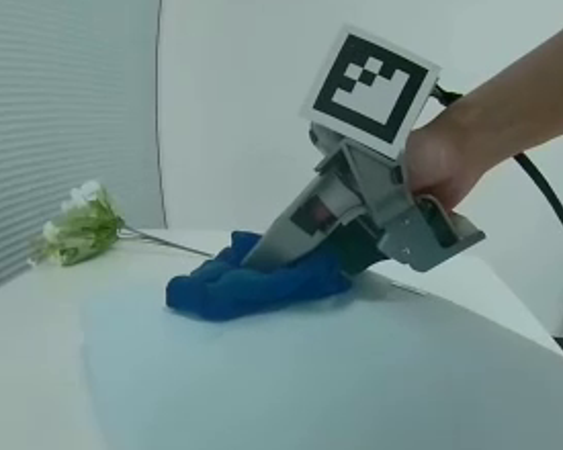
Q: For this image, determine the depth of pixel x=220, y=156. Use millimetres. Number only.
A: 1375
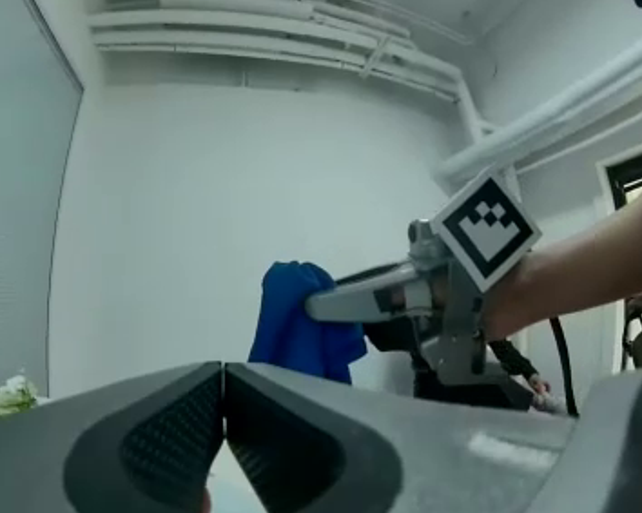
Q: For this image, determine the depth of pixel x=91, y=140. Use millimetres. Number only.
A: 1305
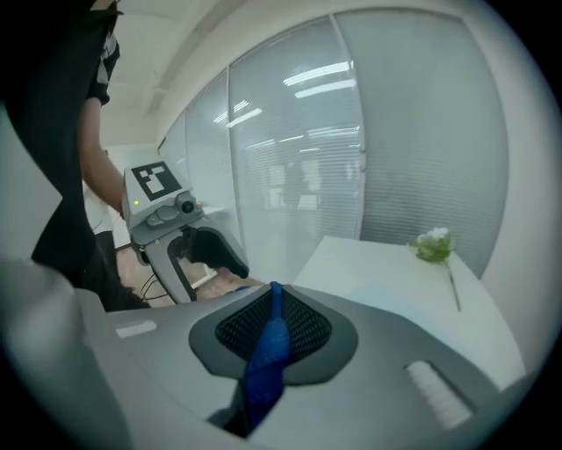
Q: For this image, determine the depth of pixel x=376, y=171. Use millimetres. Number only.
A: 652
